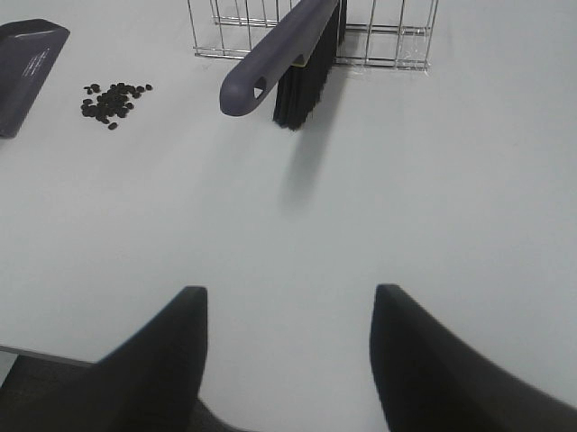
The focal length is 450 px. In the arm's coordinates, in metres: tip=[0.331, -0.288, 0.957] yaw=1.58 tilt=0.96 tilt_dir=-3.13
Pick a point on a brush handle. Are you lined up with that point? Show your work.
Brush handle: pixel (289, 44)
Spot straight below the gripper: below the picture
Error right in the picture: about 0.005 m
Error up in the picture: about 0.271 m
Picture right, in the arm's axes = (cos(yaw), sin(yaw)) = (cos(1.58), sin(1.58)) = (-0.009, 1.000)
Picture up, in the arm's axes = (-sin(yaw), cos(yaw)) = (-1.000, -0.009)
Move = error right * picture right + error up * picture up = 0.005 * (-0.009, 1.000) + 0.271 * (-1.000, -0.009) = (-0.271, 0.003) m
Target = tip + move = (0.331, -0.288) + (-0.271, 0.003) = (0.060, -0.285) m
Length of the move = sqrt((-0.271)^2 + 0.003^2) = 0.271 m
Lined up (within 0.02 m)? 0.271 >= 0.02, so no
